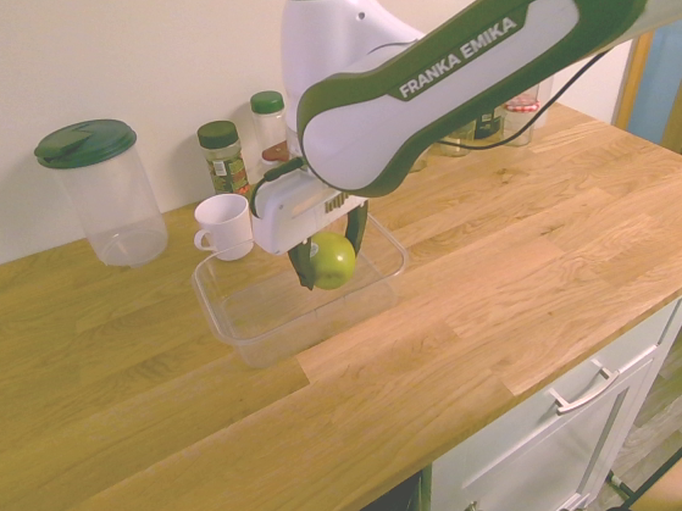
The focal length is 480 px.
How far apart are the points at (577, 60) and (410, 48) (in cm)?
15.7
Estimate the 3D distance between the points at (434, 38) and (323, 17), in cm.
14.4
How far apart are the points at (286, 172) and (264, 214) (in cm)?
4.8
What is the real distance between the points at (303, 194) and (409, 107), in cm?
21.1
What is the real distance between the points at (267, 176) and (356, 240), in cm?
19.9
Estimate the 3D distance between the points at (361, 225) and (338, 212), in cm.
7.2
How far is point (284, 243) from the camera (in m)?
0.52
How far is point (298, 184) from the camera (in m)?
0.49
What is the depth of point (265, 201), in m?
0.48
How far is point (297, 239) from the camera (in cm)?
52.9
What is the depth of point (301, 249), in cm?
55.6
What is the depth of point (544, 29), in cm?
27.2
